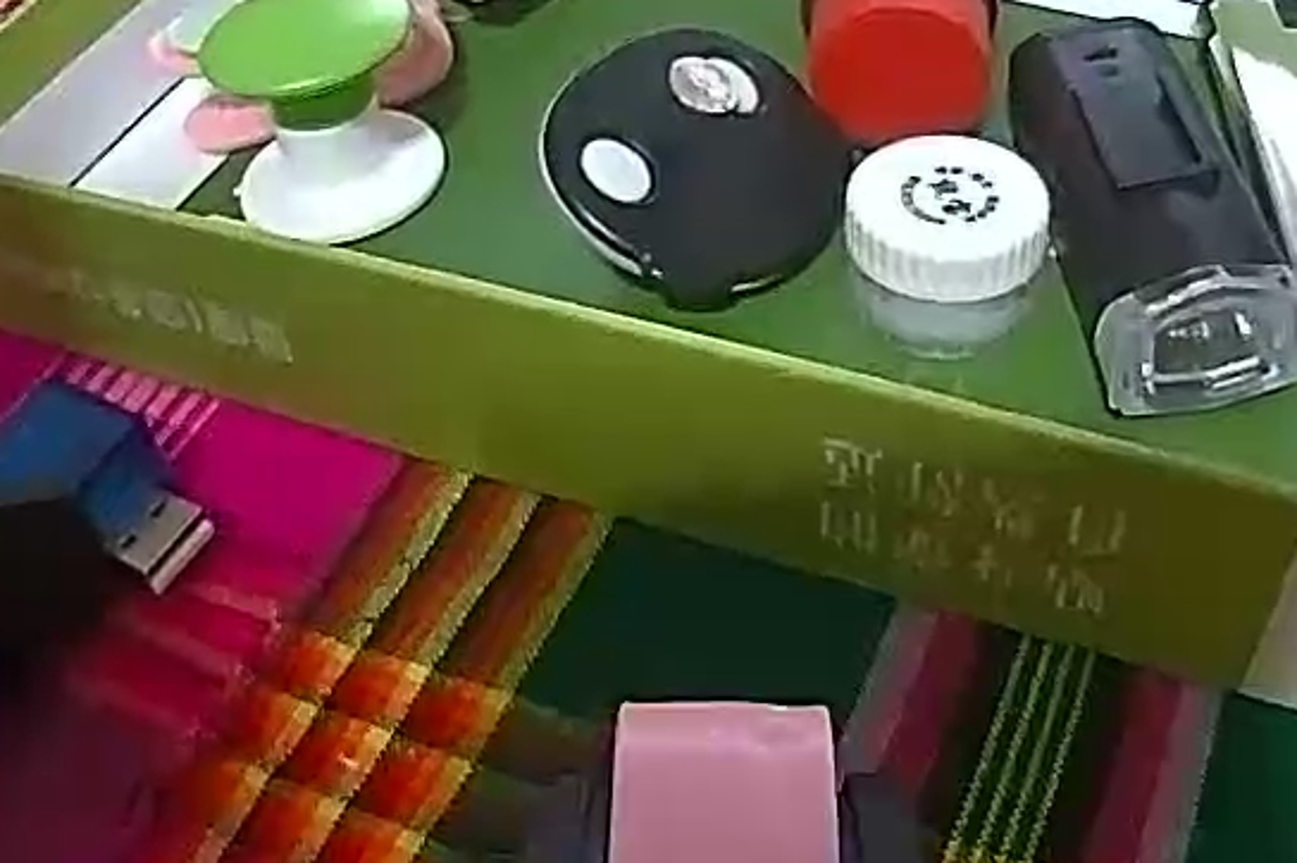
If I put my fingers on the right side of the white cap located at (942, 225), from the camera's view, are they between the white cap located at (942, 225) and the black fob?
no
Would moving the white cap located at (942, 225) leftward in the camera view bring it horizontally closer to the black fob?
yes
